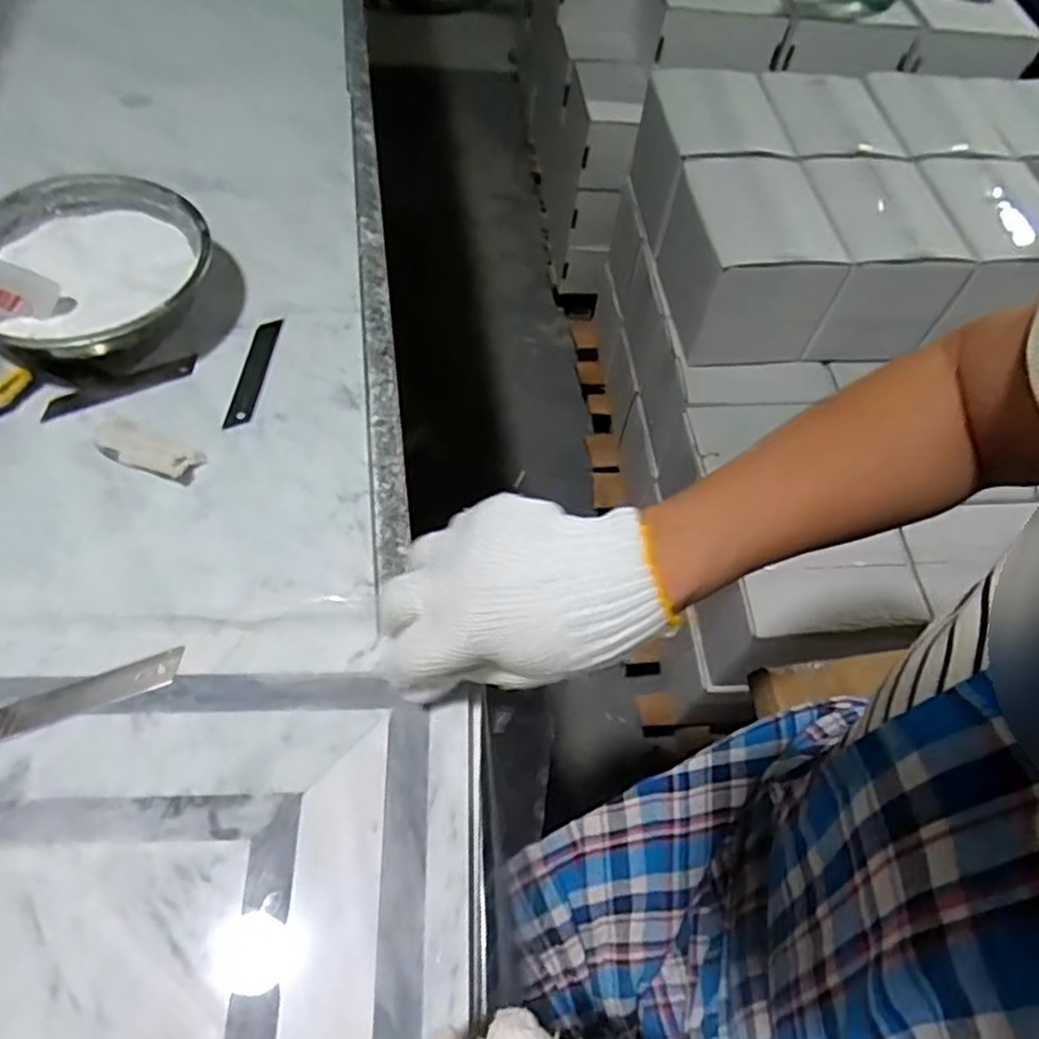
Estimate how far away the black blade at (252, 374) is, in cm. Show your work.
Opposite edges: (273, 321), (235, 427)
Real size ~ 7.9 cm
Apparent size = sqrt((273 - 235)**2 + (427 - 321)**2) = 113 px
Focal length ~ 720 px
Distance = focal length * real size / apparent size = 720 * 7.9 / 113 = 50.3 cm
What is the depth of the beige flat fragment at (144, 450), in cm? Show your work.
Opposite edges: (96, 430), (193, 472)
Real size ~ 6.7 cm
Apparent size = sqrt((193 - 96)**2 + (472 - 430)**2) = 106 px
Distance = focal length * real size / apparent size = 720 * 6.7 / 106 = 45.5 cm
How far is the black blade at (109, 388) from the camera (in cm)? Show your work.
Opposite edges: (47, 406), (196, 358)
Real size ~ 10.7 cm
Apparent size = sqrt((196 - 47)**2 + (406 - 358)**2) = 157 px
Distance = focal length * real size / apparent size = 720 * 10.7 / 157 = 49.1 cm
